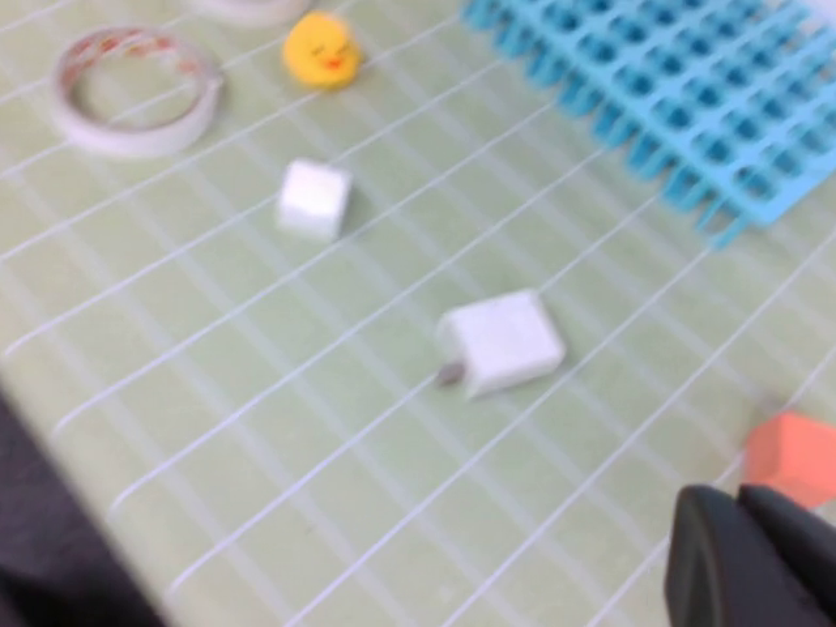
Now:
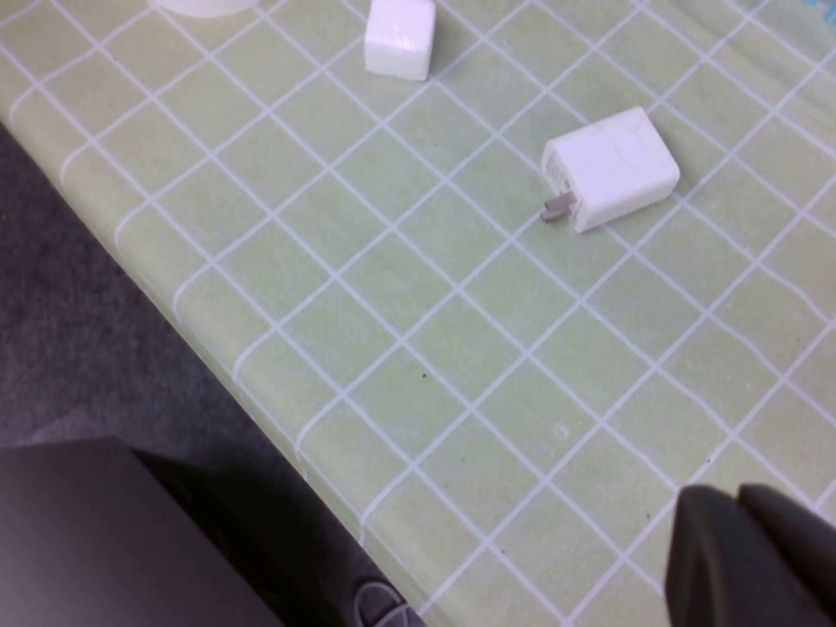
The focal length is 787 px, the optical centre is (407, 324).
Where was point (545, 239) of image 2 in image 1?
[439, 400]
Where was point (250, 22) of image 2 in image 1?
[172, 167]
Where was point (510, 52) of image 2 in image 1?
[417, 224]
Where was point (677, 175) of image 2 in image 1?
[561, 354]
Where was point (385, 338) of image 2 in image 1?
[274, 487]
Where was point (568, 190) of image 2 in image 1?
[461, 357]
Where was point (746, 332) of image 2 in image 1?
[620, 506]
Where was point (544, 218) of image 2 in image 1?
[438, 381]
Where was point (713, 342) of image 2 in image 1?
[590, 514]
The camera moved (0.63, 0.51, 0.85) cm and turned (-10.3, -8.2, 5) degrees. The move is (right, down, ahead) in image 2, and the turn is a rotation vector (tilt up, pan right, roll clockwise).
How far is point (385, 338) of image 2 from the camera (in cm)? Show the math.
In image 1: (274, 487)
Lens distortion: small
With the camera's turn undone = (274, 487) rotated by (10.3, 8.2, -5) degrees = (398, 348)
Disparity in x = 398 - 385 = 13 px
Pixels from centre = 398 - 407 = -9 px
Depth = (focal length × move right - pixels from centre × move ahead) / disparity = (787 × 0.63 - (-9) × 0.85) / 13 = (495.81 - (-7.65)) / 13 = 503.46 / 13 = 38.7 cm
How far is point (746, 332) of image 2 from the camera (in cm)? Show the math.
In image 1: (620, 506)
Lens distortion: small
With the camera's turn undone = (620, 506) rotated by (10.3, 8.2, -5) degrees = (750, 342)
Disparity in y = 342 - 332 = 10 px
Pixels from centre = 342 - 324 = 18 px
Depth = (focal length × move down - pixels from centre × move ahead) / disparity = (787 × 0.51 - 18 × 0.85) / 10 = (401.37 - 15.3) / 10 = 386.07 / 10 = 38.6 cm
